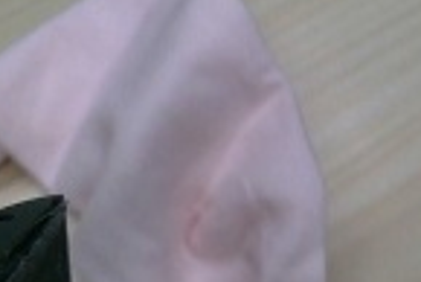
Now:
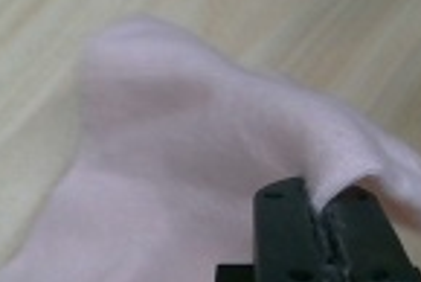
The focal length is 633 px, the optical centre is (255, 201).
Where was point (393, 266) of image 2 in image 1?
on the gripper
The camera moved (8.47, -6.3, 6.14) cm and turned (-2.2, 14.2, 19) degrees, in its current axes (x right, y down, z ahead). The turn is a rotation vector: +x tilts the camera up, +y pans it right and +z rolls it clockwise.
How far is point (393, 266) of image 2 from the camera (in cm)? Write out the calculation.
Match in image 1: it moves with the camera, so can't triangulate
Estimated depth ~ 8.2 cm
